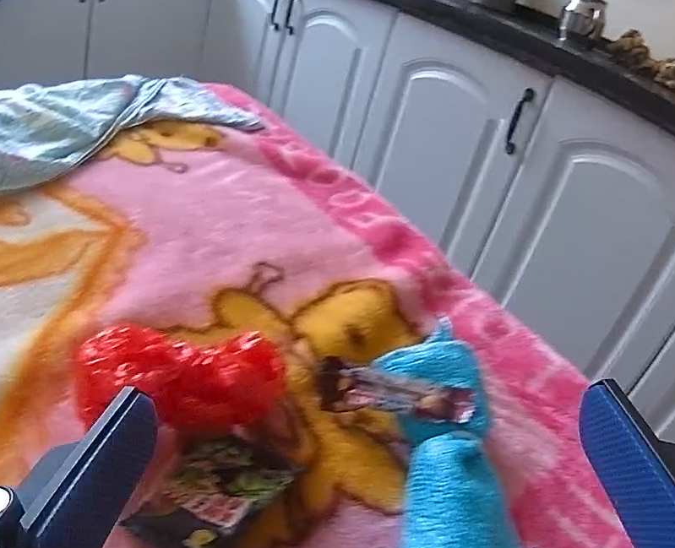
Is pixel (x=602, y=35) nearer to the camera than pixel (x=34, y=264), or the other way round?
pixel (x=34, y=264)

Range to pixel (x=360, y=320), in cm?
34.7 centimetres

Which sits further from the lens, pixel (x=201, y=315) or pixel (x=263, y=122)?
pixel (x=263, y=122)

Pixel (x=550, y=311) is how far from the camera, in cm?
90.9 centimetres

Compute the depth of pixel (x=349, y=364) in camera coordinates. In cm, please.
28.9 centimetres

